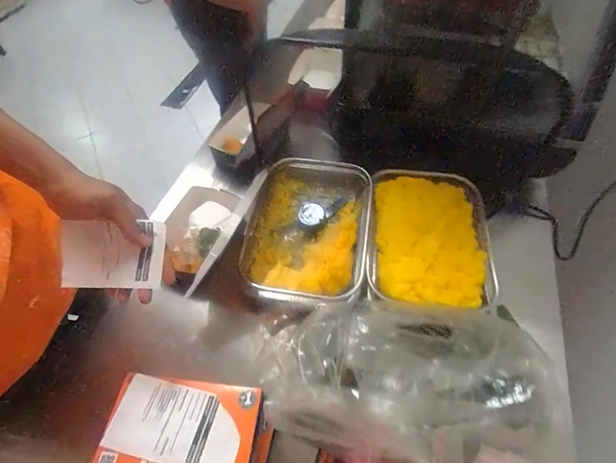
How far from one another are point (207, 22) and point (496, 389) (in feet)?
3.528

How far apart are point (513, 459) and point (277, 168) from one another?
1.937ft

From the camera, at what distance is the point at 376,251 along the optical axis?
24.13 inches

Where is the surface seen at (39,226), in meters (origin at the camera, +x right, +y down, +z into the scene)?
(-0.372, -0.006, 0.470)

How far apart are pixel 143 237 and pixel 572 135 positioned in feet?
2.473

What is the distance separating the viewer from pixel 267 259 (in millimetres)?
628

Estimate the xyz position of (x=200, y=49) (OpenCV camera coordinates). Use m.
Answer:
(-0.338, -0.574, 1.069)

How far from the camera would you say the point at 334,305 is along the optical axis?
0.527 m

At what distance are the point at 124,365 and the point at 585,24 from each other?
3.169 feet

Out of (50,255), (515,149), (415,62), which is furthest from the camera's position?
(515,149)

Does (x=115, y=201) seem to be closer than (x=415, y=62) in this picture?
Yes

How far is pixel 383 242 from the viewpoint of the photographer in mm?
611

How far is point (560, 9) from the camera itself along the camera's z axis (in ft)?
1.856

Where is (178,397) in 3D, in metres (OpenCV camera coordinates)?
(-0.154, 0.198, 0.405)

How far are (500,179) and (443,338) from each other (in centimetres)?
49.2

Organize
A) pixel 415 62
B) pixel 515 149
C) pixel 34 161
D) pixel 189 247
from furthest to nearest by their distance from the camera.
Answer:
pixel 515 149 → pixel 189 247 → pixel 415 62 → pixel 34 161

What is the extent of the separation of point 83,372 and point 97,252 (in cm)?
30.3

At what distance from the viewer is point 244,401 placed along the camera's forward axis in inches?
15.85

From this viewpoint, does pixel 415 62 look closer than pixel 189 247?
Yes

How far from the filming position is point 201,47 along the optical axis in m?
1.059

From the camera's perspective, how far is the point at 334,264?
0.576 meters

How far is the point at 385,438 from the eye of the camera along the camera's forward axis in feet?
1.218

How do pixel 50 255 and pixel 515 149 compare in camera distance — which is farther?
pixel 515 149
